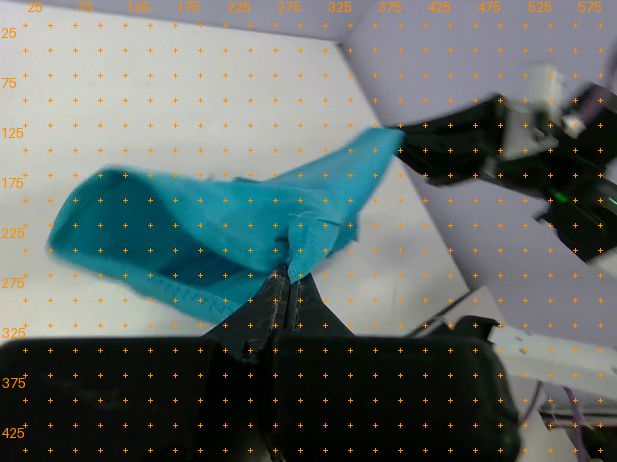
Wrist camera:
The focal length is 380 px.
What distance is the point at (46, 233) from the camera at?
~44.7 centimeters.
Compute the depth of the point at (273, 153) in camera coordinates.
~69.1 centimeters.
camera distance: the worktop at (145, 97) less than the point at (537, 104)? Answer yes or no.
No.
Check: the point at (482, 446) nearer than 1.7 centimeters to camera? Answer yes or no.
No.
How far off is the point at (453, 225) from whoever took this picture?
~87.7 centimeters.
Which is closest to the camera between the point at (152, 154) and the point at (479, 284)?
The point at (152, 154).
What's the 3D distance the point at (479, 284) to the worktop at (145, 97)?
~77.8 centimeters.
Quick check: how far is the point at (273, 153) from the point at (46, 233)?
~37.8 centimeters.
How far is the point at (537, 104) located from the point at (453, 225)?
~60.6 centimeters.
